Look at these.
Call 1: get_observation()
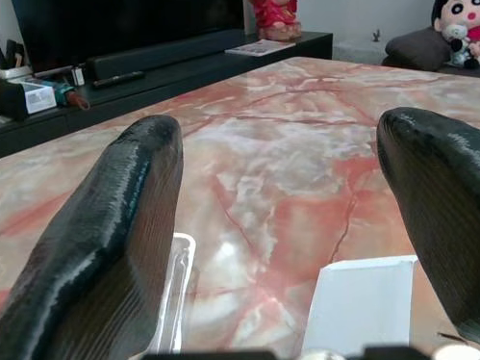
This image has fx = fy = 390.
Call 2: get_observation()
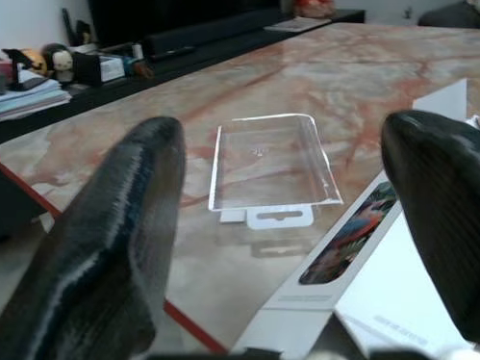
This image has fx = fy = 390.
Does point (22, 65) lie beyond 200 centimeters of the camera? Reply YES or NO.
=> NO
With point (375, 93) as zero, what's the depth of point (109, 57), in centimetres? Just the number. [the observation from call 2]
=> 76.9
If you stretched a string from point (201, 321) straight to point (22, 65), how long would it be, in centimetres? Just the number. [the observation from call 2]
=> 115.1
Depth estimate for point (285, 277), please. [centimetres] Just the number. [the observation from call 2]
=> 25.6
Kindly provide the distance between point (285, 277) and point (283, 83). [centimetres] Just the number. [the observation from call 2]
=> 41.5
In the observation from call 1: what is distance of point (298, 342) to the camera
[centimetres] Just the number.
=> 23.3
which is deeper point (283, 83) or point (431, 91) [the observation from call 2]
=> point (283, 83)
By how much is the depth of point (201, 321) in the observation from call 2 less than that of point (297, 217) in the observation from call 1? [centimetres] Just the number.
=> 10.5
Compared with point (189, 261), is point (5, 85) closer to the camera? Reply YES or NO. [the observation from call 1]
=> NO
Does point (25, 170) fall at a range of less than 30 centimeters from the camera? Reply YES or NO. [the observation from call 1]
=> NO
